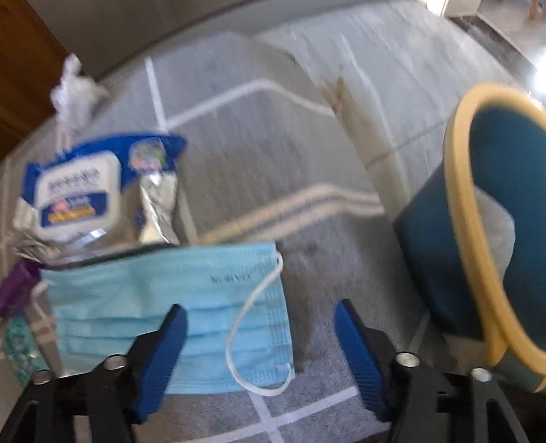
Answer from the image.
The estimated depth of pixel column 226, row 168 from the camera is 7.7 inches.
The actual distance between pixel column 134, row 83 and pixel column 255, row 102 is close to 5.6 inches.
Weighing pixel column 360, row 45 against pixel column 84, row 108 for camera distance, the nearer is pixel column 84, row 108.
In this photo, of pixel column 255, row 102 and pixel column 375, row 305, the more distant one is pixel column 255, row 102.
